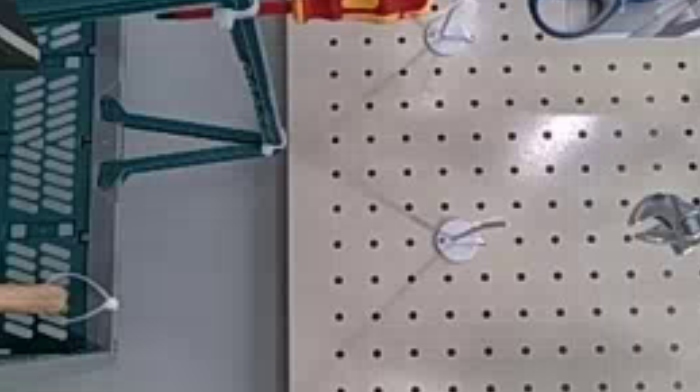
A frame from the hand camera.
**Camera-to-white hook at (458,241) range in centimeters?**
46.6 centimetres.

